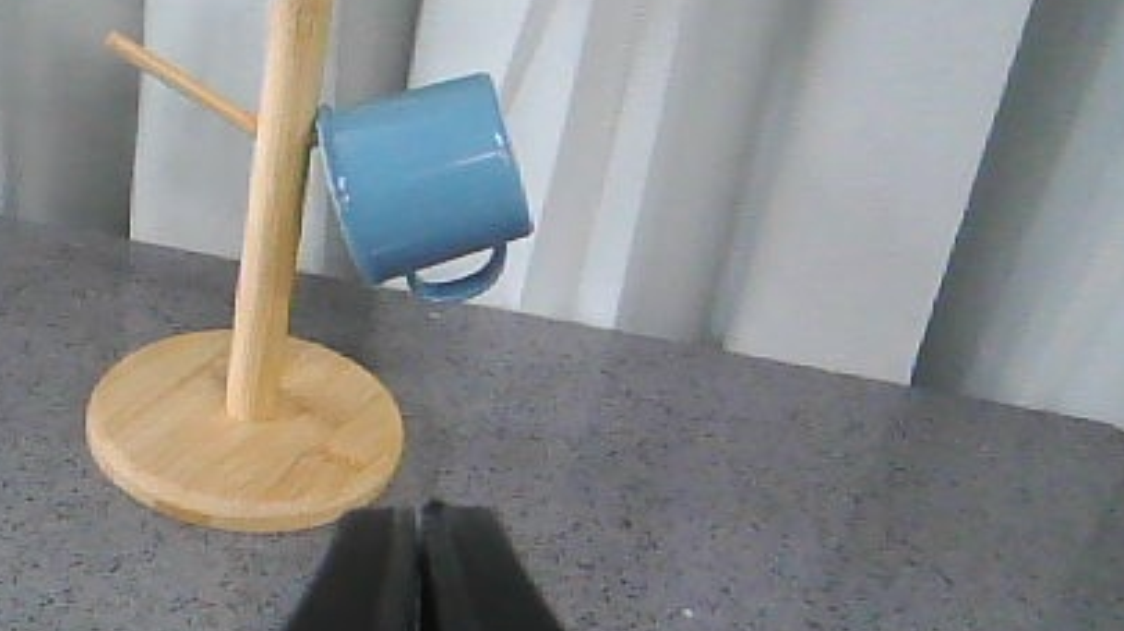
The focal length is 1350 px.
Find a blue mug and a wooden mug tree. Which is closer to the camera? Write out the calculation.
Blue mug: at (419, 164), depth ≈ 49.0 cm
Wooden mug tree: at (242, 427), depth ≈ 55.6 cm
Depths: 49.0 < 55.6
Closer to the camera: blue mug
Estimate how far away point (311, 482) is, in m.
0.531
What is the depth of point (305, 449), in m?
0.550
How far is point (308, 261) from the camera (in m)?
0.712
